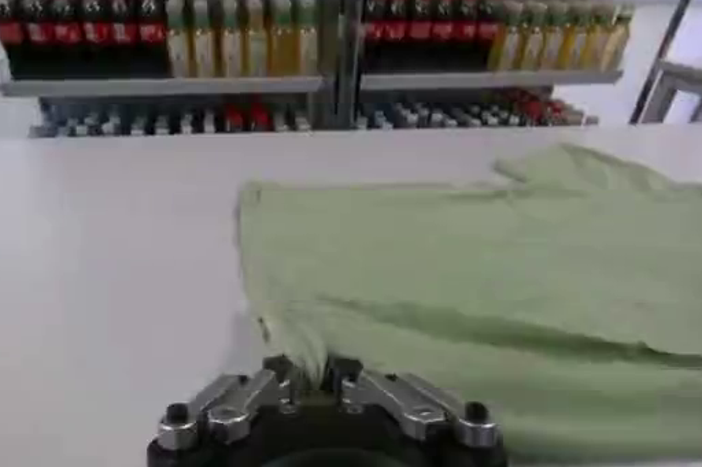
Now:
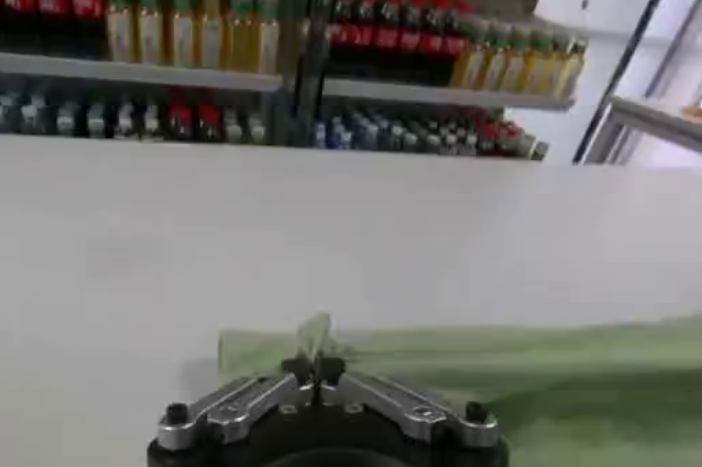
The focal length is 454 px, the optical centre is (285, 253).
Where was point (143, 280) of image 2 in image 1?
[201, 222]
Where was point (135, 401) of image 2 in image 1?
[196, 285]
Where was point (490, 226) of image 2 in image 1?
[484, 178]
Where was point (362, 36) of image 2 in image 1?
[396, 31]
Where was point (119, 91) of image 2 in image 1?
[181, 105]
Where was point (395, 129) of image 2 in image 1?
[435, 116]
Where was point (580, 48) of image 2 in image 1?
[625, 18]
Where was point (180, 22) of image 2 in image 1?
[229, 38]
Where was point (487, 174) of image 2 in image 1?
[494, 140]
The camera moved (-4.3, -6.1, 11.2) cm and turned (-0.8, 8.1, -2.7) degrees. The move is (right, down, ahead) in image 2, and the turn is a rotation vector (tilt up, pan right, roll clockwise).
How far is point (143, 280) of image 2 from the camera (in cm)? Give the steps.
Same point in image 1: (201, 222)
Lens distortion: small
Corrected for the turn = (201, 222) rotated by (0.8, -8.1, 2.7) degrees = (134, 209)
Parallax in y = 209 − 280 = -71 px
Pixels from centre = 209 − 253 = -44 px
Depth = (focal length × move down − pixels from centre × move ahead) / parallax = (454 × (-6.1) − (-44) × 11.2) / (-71) = (-2769.4 − (-492.8)) / (-71) = -2276.6 / (-71) = 32.1 cm
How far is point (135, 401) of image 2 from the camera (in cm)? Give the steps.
Same point in image 1: (196, 285)
Lens distortion: small
Corrected for the turn = (196, 285) rotated by (0.8, -8.1, 2.7) degrees = (126, 274)
Parallax in y = 274 − 401 = -127 px
Pixels from centre = 274 − 253 = 21 px
Depth = (focal length × move down − pixels from centre × move ahead) / parallax = (454 × (-6.1) − 21 × 11.2) / (-127) = (-2769.4 − 235.2) / (-127) = -3004.6 / (-127) = 23.7 cm
